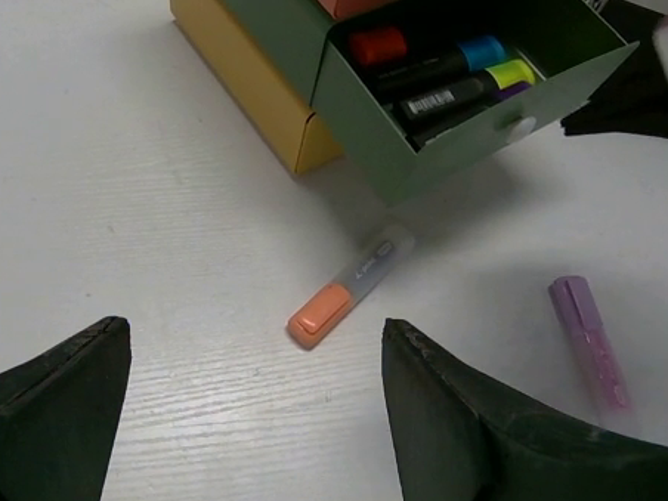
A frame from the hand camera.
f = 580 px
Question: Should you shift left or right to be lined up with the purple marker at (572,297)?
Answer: right

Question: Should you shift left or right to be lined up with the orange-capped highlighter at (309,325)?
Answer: right

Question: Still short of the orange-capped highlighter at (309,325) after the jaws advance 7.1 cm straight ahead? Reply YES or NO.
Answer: YES

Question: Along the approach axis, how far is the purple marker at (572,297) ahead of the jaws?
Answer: 16.4 cm

